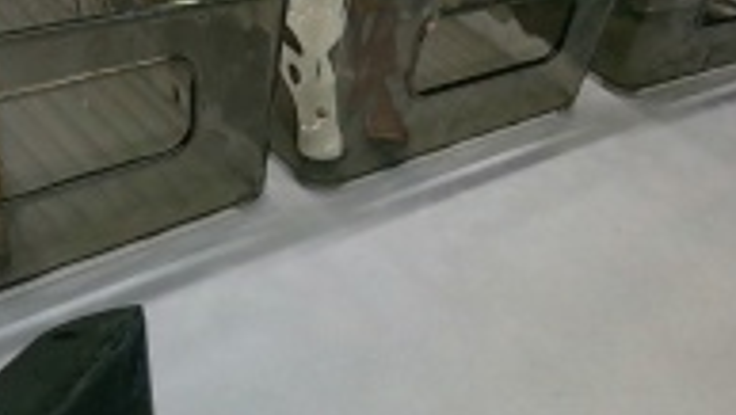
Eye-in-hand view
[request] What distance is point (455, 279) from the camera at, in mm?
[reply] Depth: 273mm.
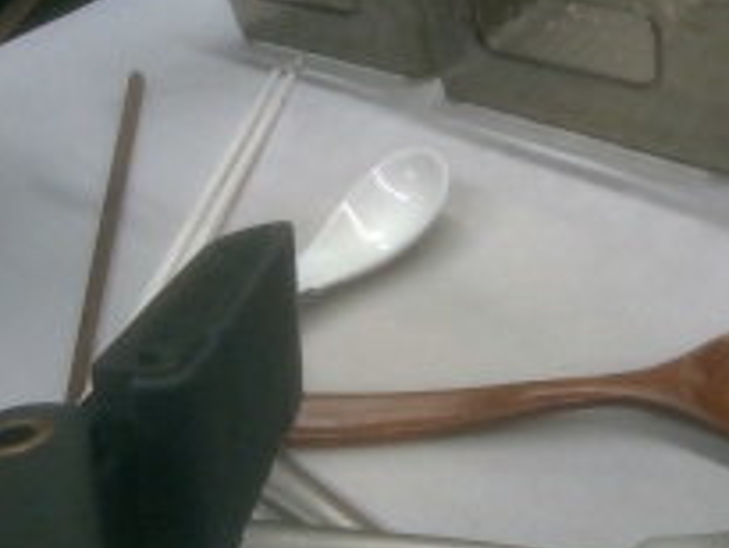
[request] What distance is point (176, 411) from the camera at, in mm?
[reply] Depth: 69mm.
